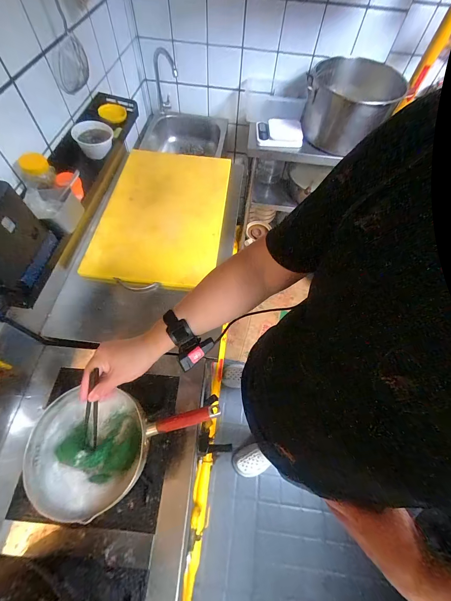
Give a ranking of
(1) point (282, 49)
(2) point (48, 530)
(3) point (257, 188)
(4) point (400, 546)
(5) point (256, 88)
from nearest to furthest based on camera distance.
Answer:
(4) point (400, 546) → (2) point (48, 530) → (1) point (282, 49) → (5) point (256, 88) → (3) point (257, 188)

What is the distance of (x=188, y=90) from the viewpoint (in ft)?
3.902

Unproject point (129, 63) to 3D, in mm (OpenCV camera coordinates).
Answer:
(-392, -964, 1059)

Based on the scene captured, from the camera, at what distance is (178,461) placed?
1.918 feet

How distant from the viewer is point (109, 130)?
812 millimetres

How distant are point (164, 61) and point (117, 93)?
0.274 metres

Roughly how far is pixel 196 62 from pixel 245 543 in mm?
2057

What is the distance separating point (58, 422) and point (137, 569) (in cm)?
31.1

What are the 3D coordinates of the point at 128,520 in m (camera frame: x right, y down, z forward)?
(-0.190, 0.428, 0.508)

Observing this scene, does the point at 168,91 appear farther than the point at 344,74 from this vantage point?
Yes

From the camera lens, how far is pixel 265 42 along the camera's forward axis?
3.361 ft

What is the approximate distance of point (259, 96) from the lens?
46.34 inches

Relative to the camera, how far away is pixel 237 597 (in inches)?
39.87

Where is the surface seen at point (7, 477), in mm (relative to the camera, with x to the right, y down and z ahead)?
(-464, 377, 554)

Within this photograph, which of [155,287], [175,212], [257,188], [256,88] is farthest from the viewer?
[257,188]

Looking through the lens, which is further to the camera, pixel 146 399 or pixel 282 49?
pixel 282 49

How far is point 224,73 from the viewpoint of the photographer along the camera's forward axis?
3.774 ft

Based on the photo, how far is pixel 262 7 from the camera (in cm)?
93.8

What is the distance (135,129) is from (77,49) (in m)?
0.505

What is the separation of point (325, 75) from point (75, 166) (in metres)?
1.016

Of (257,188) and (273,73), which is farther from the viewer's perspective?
(257,188)

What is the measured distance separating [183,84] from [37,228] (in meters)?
1.046

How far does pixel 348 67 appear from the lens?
40.65 inches
